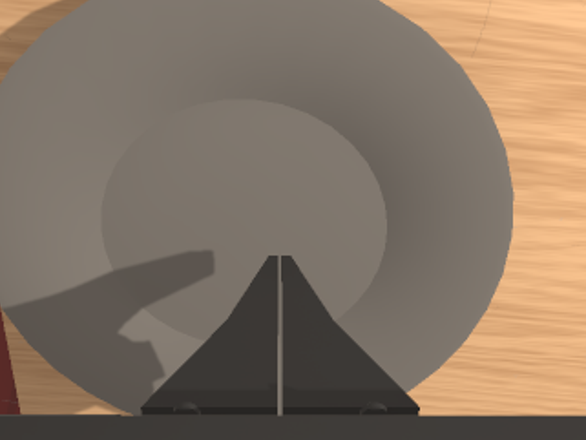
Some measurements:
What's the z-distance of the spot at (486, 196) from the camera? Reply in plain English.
It's about 6.6 inches away.

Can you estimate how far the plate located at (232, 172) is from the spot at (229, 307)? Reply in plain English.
About 2.0 inches apart.

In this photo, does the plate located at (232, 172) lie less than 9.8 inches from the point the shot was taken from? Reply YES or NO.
YES.

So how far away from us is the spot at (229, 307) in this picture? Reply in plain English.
About 7.8 inches.

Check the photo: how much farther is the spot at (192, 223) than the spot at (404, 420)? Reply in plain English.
The spot at (192, 223) is 3.3 inches farther back.

